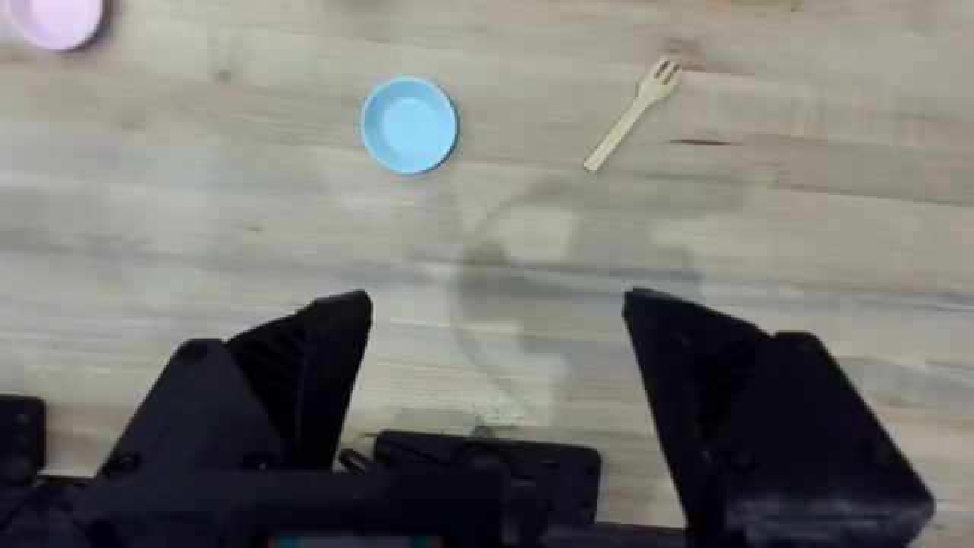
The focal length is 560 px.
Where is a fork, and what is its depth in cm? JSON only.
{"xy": [635, 113], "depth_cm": 46.6}
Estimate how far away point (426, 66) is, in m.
0.465
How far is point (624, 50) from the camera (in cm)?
46.4
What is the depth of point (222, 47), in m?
0.464
